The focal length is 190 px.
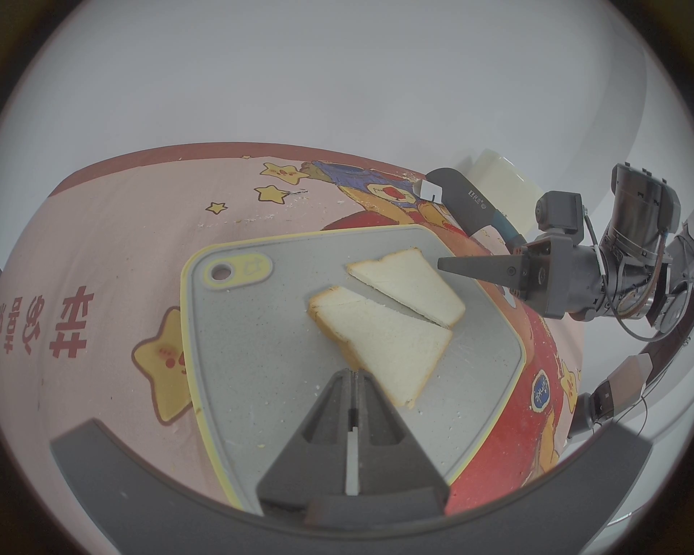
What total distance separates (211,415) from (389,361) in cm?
8.9

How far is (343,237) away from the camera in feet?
0.542

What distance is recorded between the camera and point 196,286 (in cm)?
9.6

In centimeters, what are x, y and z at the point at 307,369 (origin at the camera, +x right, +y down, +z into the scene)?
(-1.9, 4.8, 8.9)

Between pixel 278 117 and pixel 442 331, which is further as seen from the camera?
pixel 278 117

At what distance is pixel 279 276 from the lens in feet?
0.391

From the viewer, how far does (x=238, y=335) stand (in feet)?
0.289

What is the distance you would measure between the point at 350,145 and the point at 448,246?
0.998 ft

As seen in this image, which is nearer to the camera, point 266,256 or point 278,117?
point 266,256

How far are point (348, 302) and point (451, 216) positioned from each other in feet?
1.023

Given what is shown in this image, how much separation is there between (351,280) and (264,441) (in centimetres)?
10.9

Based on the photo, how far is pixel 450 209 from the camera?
0.300 m

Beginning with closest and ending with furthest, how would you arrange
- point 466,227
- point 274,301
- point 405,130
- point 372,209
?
point 274,301, point 372,209, point 466,227, point 405,130

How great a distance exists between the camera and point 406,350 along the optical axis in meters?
0.094

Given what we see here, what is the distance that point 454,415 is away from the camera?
9.0 centimetres

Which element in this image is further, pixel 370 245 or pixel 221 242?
pixel 370 245

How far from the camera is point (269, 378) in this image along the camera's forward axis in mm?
80

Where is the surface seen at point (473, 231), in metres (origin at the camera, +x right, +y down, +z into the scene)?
(0.212, -0.074, 0.268)

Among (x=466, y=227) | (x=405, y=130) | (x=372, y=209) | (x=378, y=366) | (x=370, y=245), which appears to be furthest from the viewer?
(x=405, y=130)

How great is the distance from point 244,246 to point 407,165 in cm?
47.8

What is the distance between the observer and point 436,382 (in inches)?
4.02

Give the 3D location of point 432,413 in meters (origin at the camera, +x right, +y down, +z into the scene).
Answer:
(0.051, 0.081, 0.089)

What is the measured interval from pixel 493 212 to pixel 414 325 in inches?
10.12
